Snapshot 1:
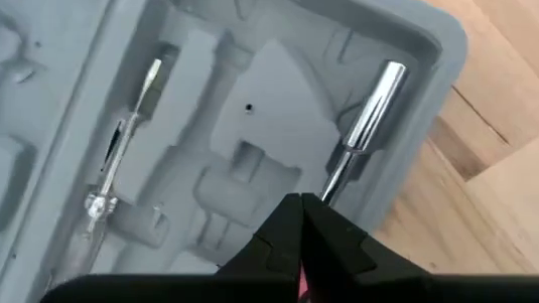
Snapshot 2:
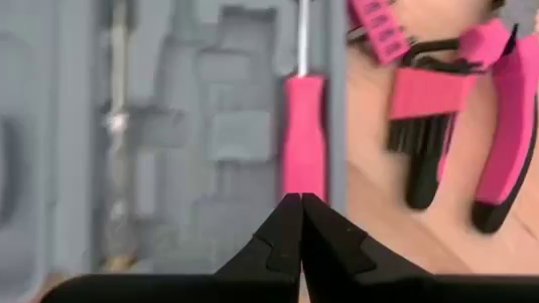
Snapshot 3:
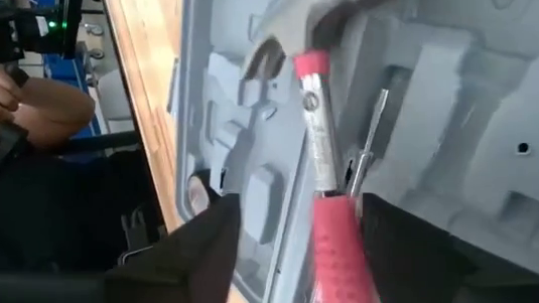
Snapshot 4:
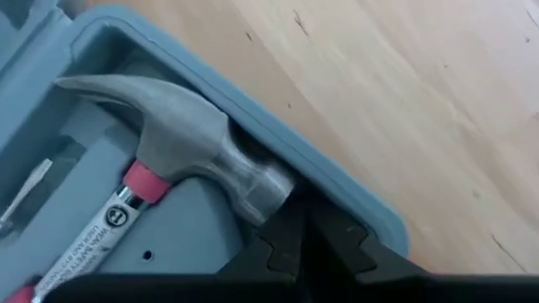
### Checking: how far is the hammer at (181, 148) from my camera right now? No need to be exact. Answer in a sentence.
From the viewpoint of this photo, the hammer at (181, 148) is 10 centimetres away.

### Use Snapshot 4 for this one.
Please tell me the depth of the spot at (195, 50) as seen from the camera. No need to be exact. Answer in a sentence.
The distance between the lens and the spot at (195, 50) is 13 centimetres.

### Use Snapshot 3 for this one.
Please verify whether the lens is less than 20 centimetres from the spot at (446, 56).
yes

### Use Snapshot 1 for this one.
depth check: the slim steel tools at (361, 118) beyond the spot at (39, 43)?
no

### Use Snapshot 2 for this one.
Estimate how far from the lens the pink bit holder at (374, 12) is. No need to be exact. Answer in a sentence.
Relative to the camera, the pink bit holder at (374, 12) sits at a depth of 17 centimetres.

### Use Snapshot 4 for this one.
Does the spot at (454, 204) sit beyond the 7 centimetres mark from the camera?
yes

